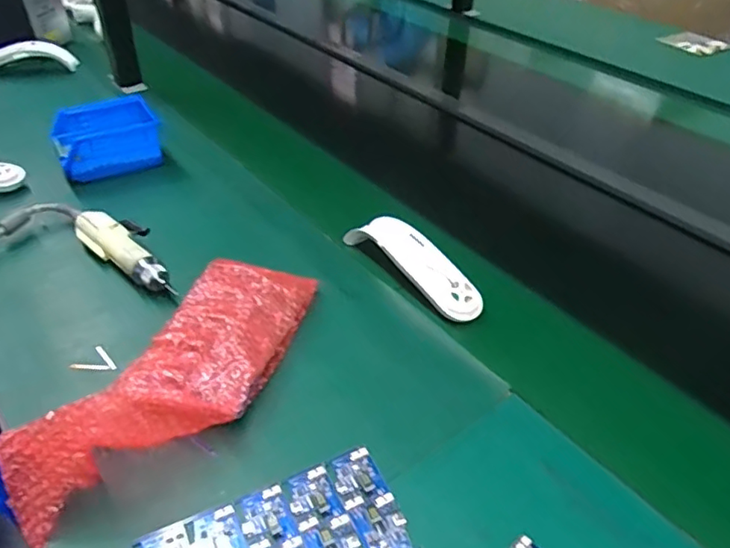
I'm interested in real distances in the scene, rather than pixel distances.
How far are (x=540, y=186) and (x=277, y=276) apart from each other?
1.777 meters

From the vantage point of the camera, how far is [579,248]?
2122 millimetres

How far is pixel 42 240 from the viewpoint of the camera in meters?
0.719

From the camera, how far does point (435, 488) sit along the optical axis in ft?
1.536

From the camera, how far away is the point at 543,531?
0.440 metres

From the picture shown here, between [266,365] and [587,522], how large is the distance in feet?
0.996

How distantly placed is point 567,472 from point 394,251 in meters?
0.293

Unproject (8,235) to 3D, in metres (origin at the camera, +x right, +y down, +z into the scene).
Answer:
(-0.434, -0.047, 0.705)

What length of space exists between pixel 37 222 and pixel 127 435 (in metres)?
0.398

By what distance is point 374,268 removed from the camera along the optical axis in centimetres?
69.9

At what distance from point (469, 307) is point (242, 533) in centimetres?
31.8

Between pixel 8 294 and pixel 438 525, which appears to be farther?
pixel 8 294

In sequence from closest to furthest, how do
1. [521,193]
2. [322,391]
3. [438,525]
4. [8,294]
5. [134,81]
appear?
[438,525] < [322,391] < [8,294] < [134,81] < [521,193]

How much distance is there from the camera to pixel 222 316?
0.580 metres

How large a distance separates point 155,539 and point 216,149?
21.84 inches

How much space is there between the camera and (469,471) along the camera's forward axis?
480 millimetres

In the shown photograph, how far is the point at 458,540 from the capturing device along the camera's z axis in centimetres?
43.3

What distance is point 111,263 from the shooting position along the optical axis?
67.2cm

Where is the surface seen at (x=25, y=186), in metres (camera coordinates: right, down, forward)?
(-0.481, -0.124, 0.821)

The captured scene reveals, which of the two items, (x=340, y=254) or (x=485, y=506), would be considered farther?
(x=340, y=254)

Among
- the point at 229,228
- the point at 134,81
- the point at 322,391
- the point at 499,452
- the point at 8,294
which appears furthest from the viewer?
the point at 134,81

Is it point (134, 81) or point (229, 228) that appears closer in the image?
point (229, 228)

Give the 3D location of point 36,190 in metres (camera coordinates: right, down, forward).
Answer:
(-0.469, -0.119, 0.828)
